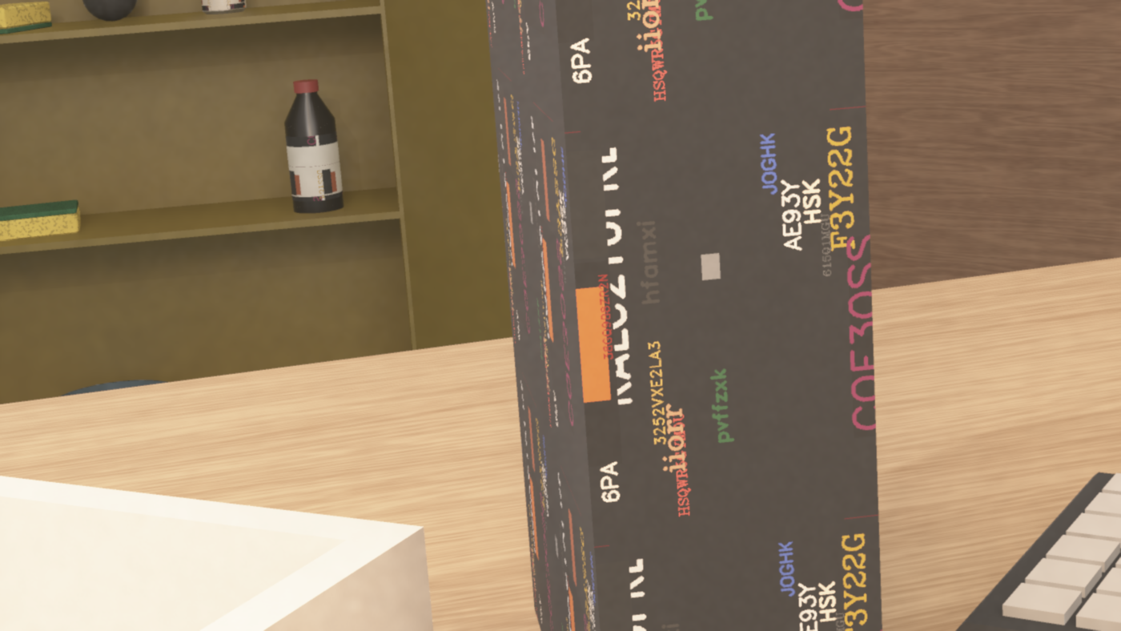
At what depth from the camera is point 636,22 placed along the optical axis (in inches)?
13.03

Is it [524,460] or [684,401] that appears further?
[524,460]

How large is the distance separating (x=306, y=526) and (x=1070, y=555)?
223 mm

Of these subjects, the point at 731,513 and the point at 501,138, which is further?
the point at 501,138

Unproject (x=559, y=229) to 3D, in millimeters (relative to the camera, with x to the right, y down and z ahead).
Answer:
(0, -17, 359)

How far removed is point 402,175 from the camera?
2.126 metres

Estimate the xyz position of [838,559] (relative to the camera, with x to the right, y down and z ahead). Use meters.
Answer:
(0.056, 0.049, 0.360)

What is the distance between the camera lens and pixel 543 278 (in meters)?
0.401

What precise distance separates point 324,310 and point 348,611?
201.1 centimetres

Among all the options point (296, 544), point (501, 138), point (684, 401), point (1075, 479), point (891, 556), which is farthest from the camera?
point (1075, 479)

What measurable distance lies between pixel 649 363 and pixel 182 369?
6.781ft

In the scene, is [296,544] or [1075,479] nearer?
[296,544]

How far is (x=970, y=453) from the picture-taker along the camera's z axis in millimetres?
634

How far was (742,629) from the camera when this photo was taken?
36.1cm

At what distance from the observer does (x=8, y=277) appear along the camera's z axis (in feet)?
7.528

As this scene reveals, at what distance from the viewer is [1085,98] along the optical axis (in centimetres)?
267.6

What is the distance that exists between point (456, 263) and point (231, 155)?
1.376 feet

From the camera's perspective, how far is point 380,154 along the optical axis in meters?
2.312

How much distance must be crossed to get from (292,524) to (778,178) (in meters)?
0.132

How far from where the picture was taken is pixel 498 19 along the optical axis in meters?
0.450

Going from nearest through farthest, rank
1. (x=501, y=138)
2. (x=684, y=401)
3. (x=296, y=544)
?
1. (x=684, y=401)
2. (x=296, y=544)
3. (x=501, y=138)

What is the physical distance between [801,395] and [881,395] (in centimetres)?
36.9

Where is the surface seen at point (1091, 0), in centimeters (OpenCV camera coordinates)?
(78.5, -46.5, 263.6)
